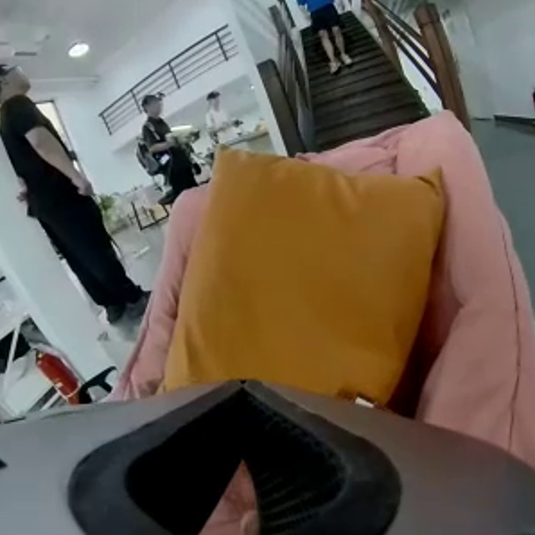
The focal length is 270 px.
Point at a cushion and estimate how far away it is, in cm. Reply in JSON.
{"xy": [309, 263], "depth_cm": 34.5}
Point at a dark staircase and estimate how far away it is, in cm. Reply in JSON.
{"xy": [367, 99], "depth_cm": 273.9}
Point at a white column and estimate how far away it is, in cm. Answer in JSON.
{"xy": [27, 259], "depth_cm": 117.5}
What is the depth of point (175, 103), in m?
6.302
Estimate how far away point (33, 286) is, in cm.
118.8
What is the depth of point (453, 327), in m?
0.286
